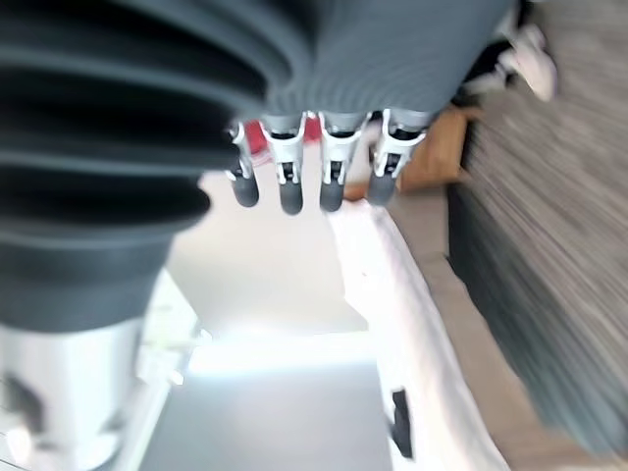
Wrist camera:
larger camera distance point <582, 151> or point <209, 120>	point <582, 151>
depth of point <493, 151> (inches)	46
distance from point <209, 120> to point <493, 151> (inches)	54
